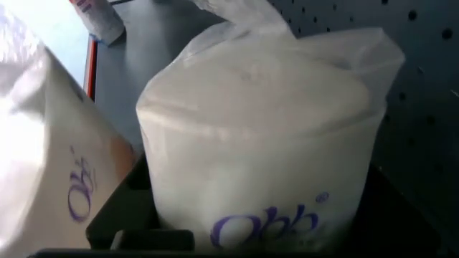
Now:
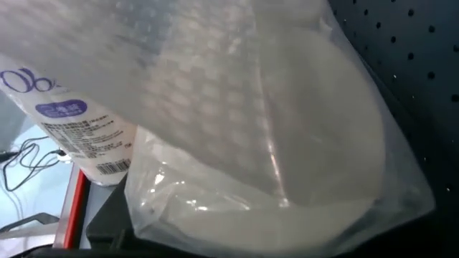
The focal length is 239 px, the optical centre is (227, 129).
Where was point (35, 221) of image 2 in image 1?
out of view
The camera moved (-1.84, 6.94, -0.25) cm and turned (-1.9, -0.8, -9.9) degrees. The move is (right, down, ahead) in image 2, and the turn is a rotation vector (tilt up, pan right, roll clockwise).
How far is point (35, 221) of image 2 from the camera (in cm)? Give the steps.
In image 1: out of view, so can't triangulate
Estimated depth ≈ 91.9 cm
